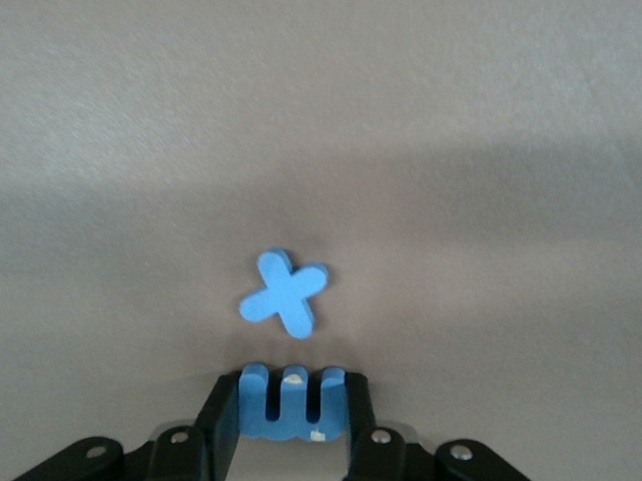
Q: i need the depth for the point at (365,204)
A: ~0.143 m.
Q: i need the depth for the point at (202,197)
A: ~0.145 m.
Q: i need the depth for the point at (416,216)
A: ~0.143 m.
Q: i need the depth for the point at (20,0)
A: ~0.137 m.
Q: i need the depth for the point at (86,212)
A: ~0.148 m.
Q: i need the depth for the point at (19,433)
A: ~0.164 m.
